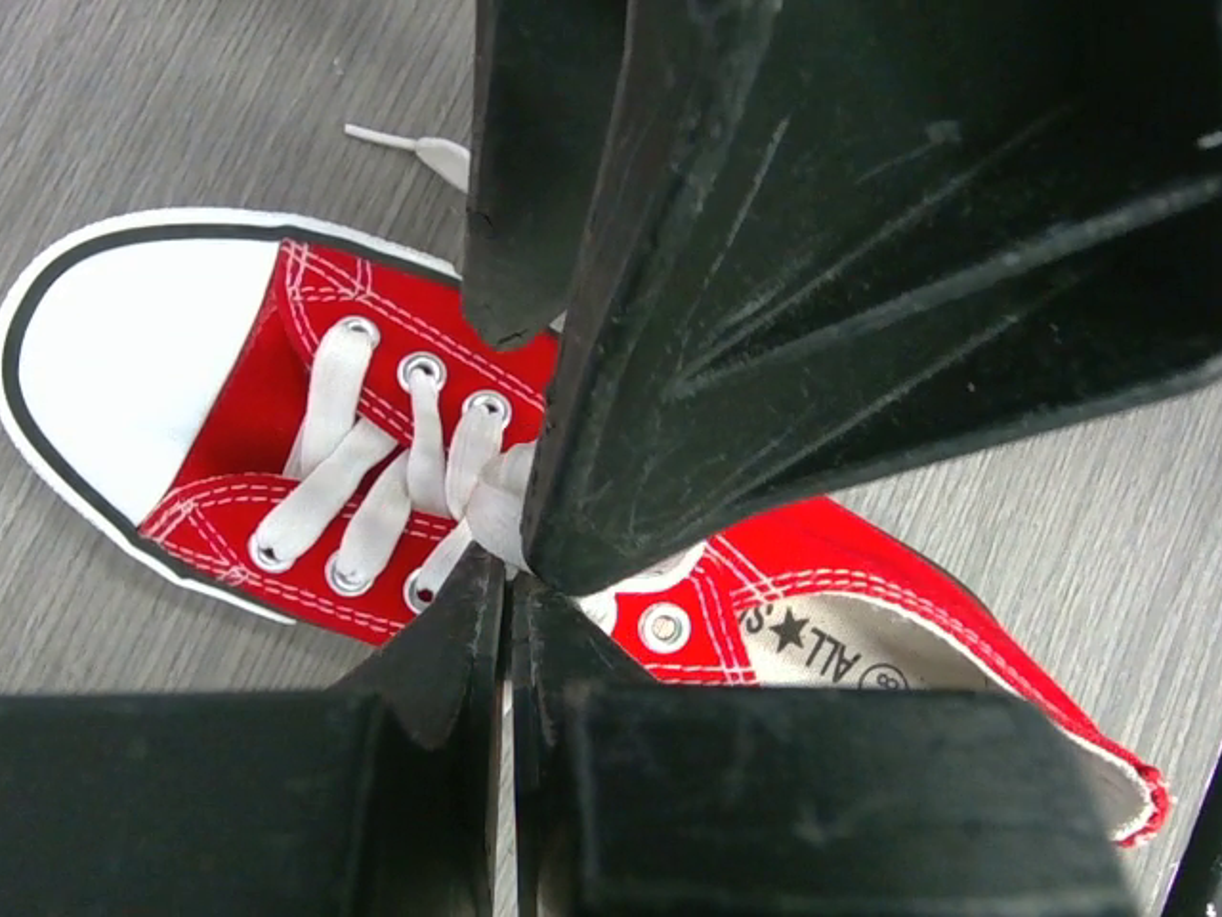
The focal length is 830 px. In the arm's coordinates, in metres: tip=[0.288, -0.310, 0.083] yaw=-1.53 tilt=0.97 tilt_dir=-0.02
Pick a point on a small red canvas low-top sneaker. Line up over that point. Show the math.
Small red canvas low-top sneaker: pixel (264, 409)
Where the gripper would land: (481, 555)
Offset right in the picture ≈ -0.048 m
Offset up in the picture ≈ 0.031 m
Picture right, in the arm's axes = (cos(yaw), sin(yaw)) = (cos(-1.53), sin(-1.53)) = (0.041, -0.999)
Picture up, in the arm's axes = (-sin(yaw), cos(yaw)) = (0.999, 0.041)
Move = offset right × picture right + offset up × picture up = -0.048 × (0.041, -0.999) + 0.031 × (0.999, 0.041) = (0.029, 0.049) m
New position = tip + move = (0.288, -0.310) + (0.029, 0.049) = (0.317, -0.261) m
Distance to move = √(0.029² + 0.049²) = 0.057 m
Lined up already (within 0.02 m)? 0.057 ≥ 0.02, so no
